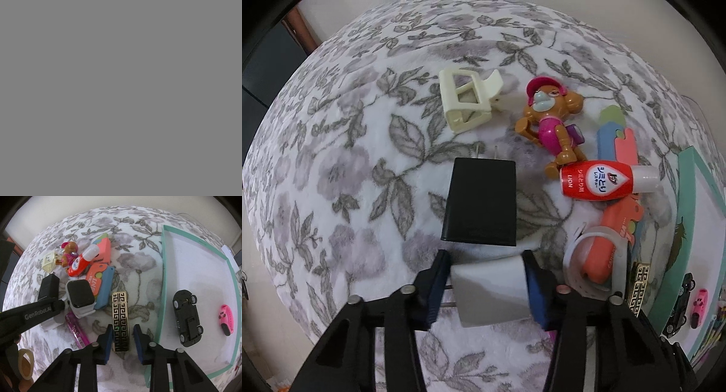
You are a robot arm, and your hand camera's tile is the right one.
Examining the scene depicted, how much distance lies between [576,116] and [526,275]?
0.145 metres

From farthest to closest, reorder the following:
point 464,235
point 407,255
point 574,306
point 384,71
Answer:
point 384,71 > point 407,255 > point 464,235 > point 574,306

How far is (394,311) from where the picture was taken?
0.200 feet

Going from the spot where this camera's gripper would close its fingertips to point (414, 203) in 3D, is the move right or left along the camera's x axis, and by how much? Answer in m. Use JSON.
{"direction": "left", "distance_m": 0.050}

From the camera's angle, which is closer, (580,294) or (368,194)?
(580,294)

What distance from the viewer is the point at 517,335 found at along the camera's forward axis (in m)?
0.113

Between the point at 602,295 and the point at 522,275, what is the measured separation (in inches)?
2.57

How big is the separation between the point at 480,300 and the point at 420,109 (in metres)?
0.159

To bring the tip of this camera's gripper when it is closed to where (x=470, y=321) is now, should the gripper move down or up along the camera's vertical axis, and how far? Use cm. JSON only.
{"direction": "down", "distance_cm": 3.7}

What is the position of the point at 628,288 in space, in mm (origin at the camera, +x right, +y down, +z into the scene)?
(83, 47, 74)

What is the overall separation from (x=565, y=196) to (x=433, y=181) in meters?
0.097

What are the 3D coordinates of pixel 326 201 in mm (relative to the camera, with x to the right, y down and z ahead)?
(-149, -6, 130)

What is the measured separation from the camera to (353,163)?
0.444 ft

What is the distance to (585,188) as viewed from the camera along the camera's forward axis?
0.109 meters

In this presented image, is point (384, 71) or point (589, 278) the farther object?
point (384, 71)

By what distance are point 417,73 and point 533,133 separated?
14.4 centimetres

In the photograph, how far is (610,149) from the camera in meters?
0.120

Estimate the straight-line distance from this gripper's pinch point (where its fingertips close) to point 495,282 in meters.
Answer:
0.032

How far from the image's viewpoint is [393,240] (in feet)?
0.409

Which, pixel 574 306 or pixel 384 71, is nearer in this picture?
pixel 574 306

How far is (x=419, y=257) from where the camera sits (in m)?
0.123

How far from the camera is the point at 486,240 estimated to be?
0.098 metres

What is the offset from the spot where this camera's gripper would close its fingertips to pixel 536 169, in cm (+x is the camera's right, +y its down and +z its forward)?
(4.0, -6.3, 0.2)

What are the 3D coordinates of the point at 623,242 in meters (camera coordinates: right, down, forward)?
(0.079, 0.019, 0.082)

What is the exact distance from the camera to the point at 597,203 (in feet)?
0.421

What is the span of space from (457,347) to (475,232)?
9.5 centimetres

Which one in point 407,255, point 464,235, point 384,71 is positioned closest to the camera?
point 464,235
